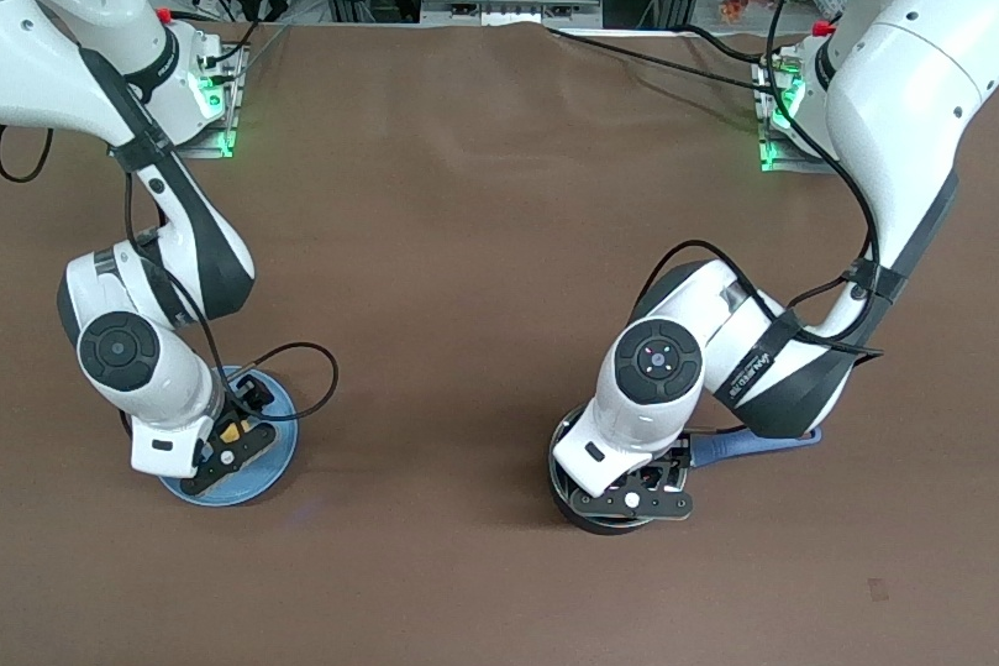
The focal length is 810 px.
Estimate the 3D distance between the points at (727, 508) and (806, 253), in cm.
41.6
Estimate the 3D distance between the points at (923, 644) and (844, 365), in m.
0.553
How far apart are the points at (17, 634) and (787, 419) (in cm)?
95.2
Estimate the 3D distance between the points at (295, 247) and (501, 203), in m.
0.316
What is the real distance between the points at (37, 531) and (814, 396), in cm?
96.8
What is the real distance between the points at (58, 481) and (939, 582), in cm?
117.4
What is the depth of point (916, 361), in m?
1.145
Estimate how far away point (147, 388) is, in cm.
72.0
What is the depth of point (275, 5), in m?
2.178
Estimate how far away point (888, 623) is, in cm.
102.5
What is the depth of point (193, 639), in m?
1.019
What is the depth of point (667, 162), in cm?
124.6
